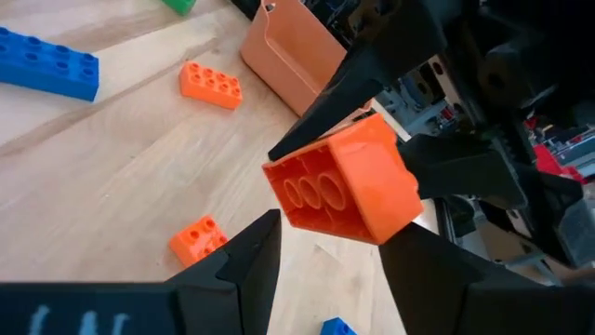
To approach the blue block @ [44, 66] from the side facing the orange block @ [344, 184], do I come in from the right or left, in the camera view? right
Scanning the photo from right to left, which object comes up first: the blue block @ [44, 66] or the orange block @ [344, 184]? the orange block
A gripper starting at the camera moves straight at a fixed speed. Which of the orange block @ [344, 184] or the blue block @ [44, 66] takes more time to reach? the blue block
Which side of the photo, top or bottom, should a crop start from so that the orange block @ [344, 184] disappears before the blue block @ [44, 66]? bottom
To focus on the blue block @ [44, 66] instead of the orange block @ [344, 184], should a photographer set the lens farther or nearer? farther
